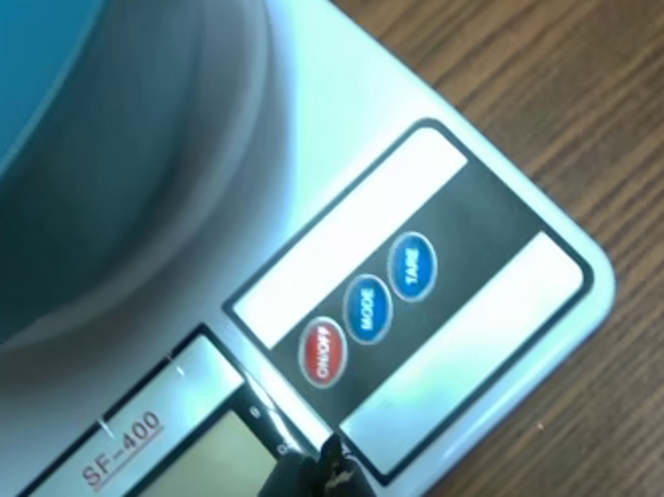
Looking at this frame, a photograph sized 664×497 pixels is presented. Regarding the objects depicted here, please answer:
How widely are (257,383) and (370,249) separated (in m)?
0.041

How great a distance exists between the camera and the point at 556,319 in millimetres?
146

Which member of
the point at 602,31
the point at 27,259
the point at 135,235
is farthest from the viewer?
the point at 602,31

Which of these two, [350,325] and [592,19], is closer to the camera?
[350,325]

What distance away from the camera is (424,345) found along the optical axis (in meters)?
0.148

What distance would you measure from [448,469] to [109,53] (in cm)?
11.0

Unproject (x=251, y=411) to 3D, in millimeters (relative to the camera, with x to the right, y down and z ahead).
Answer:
(-18, 37, 149)

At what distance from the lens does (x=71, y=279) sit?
0.120m

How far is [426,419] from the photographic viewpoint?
0.145 meters

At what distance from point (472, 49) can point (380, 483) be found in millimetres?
118

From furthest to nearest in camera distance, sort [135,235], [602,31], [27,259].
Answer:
[602,31]
[135,235]
[27,259]

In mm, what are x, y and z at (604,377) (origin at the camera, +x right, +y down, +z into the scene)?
(65, 31, 154)

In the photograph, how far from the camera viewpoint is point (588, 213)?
0.165 m

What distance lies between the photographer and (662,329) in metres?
0.154

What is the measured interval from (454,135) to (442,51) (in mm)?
40

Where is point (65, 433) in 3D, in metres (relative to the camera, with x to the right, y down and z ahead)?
(-0.063, 0.044, 0.153)

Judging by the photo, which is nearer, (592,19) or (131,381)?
(131,381)

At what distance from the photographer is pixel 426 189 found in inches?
6.07

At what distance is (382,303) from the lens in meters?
0.150

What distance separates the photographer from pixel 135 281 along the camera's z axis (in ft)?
0.507

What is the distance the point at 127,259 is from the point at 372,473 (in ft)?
0.240

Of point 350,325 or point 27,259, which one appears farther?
point 350,325

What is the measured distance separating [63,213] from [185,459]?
2.89 inches
